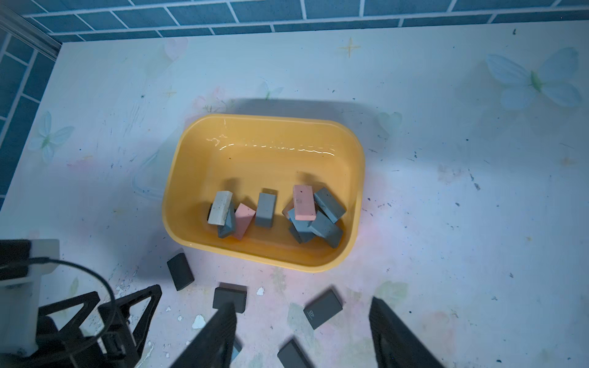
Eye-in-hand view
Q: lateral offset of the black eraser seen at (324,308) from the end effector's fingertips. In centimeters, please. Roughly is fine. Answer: 3 centimeters to the right.
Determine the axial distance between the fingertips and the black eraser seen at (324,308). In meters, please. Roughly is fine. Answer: 0.11 meters.
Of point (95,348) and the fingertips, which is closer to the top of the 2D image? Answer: The fingertips are nearer the top of the 2D image than point (95,348).
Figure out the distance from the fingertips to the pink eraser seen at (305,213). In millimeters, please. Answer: 157 millimeters.
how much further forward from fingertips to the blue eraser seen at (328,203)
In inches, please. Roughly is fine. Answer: 7 inches.
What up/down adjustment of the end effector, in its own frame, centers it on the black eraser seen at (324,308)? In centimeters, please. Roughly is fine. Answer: 15 centimeters down.
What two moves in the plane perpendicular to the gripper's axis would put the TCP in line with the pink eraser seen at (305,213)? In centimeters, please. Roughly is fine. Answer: 1 centimeter to the right, 5 centimeters down.
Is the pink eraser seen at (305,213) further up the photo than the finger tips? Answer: Yes.
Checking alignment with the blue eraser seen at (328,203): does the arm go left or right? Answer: Right.
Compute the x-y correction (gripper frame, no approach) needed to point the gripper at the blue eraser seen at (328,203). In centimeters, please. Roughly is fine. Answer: Shift 4 centimeters to the right and 5 centimeters down.
